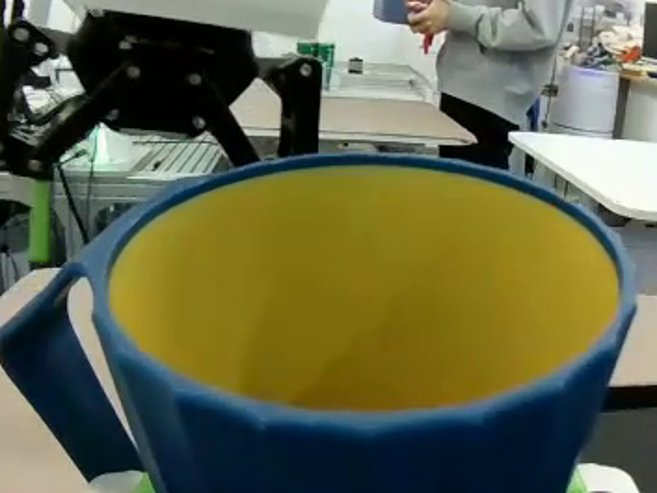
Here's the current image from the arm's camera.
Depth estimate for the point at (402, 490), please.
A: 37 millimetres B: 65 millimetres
B
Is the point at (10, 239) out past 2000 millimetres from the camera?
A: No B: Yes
A
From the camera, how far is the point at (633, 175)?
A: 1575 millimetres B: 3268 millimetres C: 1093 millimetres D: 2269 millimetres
C
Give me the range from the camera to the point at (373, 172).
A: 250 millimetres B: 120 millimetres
B
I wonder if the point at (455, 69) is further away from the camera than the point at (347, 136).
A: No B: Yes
B
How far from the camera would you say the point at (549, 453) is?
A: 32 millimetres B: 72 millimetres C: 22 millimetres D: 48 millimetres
B
